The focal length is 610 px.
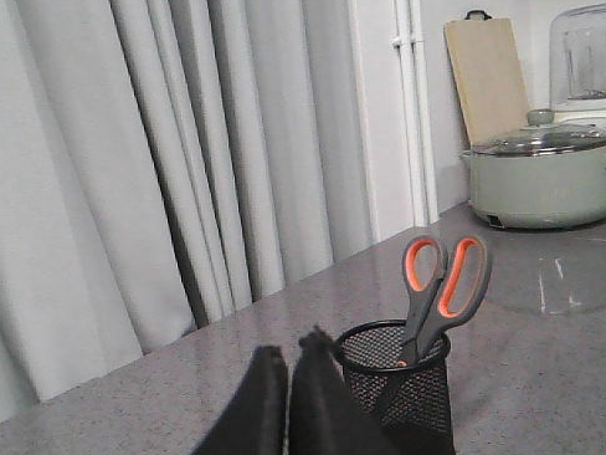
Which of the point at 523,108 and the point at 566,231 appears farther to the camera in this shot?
the point at 523,108

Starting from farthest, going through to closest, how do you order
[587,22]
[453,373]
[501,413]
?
[587,22]
[453,373]
[501,413]

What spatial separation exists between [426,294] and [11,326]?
435 millimetres

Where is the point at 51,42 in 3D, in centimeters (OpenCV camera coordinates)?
(-27.8, -20.4, 67.2)

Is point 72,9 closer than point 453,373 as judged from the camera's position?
No

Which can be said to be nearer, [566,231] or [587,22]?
[566,231]

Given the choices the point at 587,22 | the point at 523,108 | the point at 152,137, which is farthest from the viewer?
the point at 523,108

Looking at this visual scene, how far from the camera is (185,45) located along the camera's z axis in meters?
0.793

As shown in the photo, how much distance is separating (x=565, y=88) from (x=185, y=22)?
0.922 m

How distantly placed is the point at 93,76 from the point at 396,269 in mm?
517

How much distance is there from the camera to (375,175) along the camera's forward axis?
3.649 ft

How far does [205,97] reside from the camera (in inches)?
31.95

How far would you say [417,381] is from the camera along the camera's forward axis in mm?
455

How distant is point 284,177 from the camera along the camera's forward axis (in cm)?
96.3

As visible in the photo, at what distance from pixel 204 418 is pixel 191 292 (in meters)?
0.273

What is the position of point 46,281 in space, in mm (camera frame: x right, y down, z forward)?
(-273, 57, 651)

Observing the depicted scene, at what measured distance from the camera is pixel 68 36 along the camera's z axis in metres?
0.684

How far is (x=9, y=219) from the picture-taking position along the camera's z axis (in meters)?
0.623

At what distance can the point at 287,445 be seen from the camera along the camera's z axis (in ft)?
0.349

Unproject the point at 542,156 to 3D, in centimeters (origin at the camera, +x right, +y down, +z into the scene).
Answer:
(38.7, -11.6, 100.5)

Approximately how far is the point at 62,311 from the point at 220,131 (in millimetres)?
320

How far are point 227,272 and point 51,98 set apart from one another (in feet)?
1.119

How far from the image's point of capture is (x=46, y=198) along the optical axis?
64.2 cm
